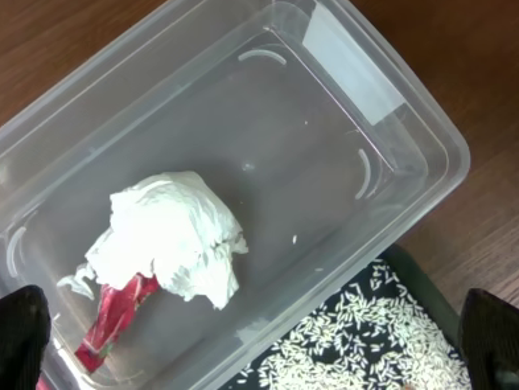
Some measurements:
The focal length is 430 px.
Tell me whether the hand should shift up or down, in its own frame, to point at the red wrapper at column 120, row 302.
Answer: down
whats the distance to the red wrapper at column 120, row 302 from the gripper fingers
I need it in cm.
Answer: 23.7 cm
